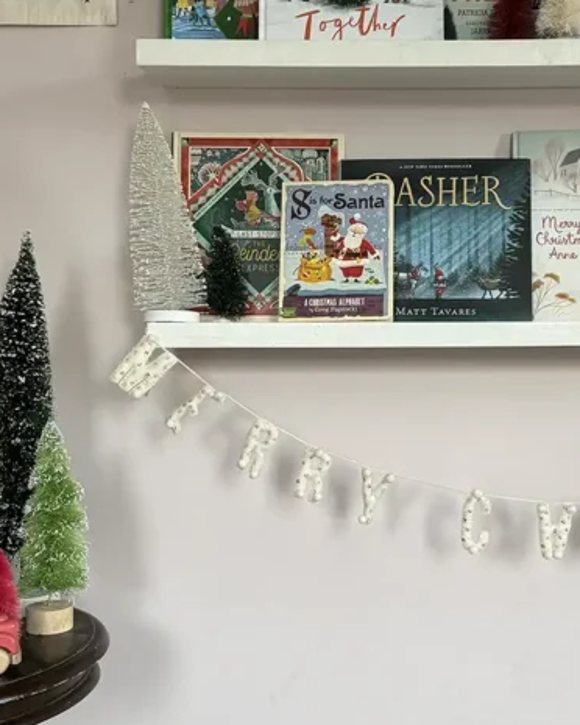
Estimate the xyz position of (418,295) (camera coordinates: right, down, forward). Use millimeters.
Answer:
(188, -98, 1664)

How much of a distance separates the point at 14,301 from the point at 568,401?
81 centimetres

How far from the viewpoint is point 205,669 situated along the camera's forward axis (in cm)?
179

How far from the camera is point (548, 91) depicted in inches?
66.5

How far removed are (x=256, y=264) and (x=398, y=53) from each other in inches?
14.7

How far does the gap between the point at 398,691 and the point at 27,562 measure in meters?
0.61

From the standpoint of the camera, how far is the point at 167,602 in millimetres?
1793

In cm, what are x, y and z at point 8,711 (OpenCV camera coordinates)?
(-31, 39, 133)

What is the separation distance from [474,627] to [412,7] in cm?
93

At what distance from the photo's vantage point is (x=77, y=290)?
5.85 feet

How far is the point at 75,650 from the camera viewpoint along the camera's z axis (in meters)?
1.46

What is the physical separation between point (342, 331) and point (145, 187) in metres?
0.34

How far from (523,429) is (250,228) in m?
0.51

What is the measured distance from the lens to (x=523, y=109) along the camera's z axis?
1692mm

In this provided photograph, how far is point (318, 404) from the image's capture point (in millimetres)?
1743

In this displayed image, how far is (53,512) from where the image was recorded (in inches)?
59.9

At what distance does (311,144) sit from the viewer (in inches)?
67.4

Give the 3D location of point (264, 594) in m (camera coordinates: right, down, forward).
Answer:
(-0.04, 0.36, 1.78)
